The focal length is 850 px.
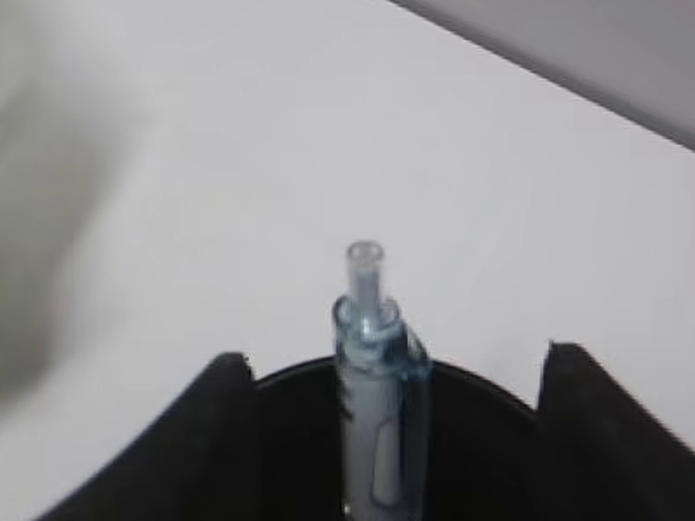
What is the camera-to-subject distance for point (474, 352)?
23.8cm

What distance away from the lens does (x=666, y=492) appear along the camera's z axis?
0.266 ft

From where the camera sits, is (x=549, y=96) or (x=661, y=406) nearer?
(x=661, y=406)

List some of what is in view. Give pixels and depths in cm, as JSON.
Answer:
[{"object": "pen", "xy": [375, 499], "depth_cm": 14.3}]

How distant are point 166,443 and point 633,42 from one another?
209 millimetres

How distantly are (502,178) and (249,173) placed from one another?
0.077 m

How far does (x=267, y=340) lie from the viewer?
239 mm

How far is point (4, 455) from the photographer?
22.6 centimetres

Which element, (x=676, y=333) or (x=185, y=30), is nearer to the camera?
(x=676, y=333)

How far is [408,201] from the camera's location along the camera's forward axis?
257 mm

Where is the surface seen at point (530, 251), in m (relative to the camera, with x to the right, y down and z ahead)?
(0.054, -0.003, 0.250)

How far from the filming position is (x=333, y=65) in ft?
0.920

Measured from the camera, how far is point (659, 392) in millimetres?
232

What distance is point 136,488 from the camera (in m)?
0.085

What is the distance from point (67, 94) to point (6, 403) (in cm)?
9.9

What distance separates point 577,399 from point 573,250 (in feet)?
0.512

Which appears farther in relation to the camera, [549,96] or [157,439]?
[549,96]

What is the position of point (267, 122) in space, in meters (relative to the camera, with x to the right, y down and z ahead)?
(-0.025, -0.043, 0.270)
